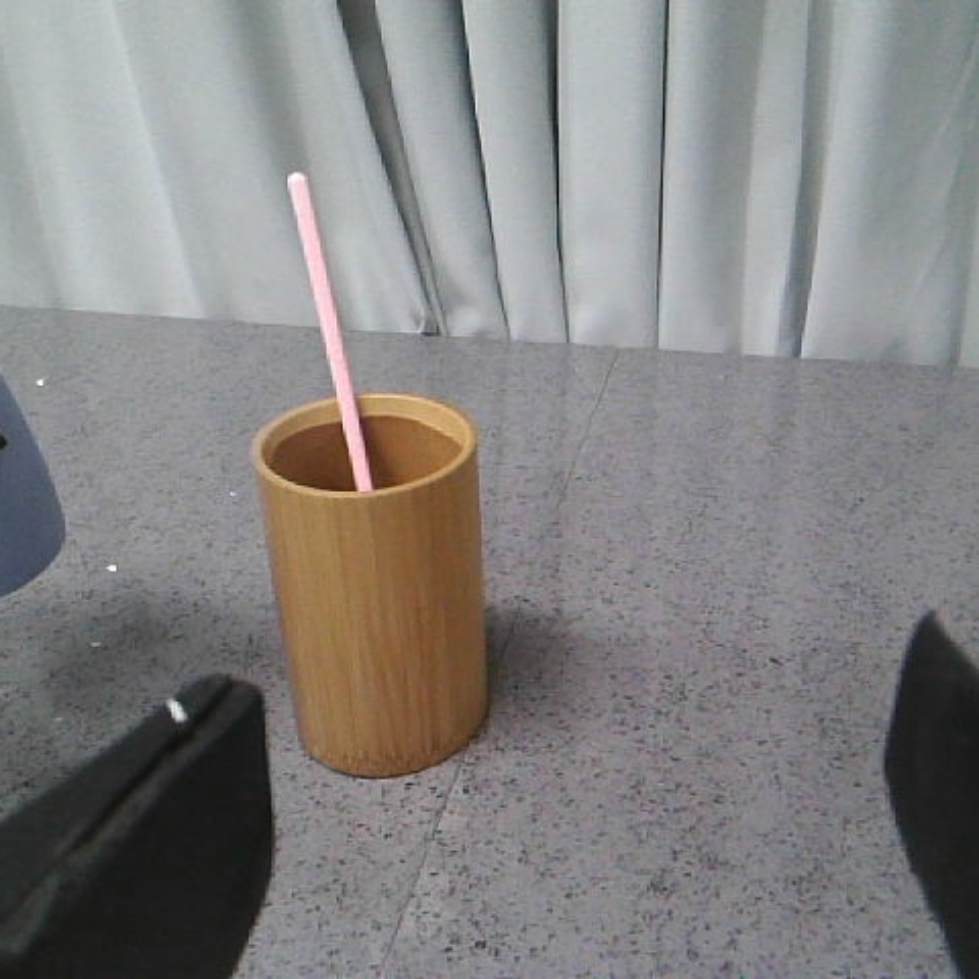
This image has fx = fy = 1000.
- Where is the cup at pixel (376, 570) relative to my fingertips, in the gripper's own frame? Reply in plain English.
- Shift 66 millimetres left, 86 millimetres down and 216 millimetres forward.
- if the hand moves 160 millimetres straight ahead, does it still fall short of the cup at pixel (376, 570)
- yep
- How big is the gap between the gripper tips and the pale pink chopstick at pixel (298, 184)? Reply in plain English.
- The gap is 322 millimetres.
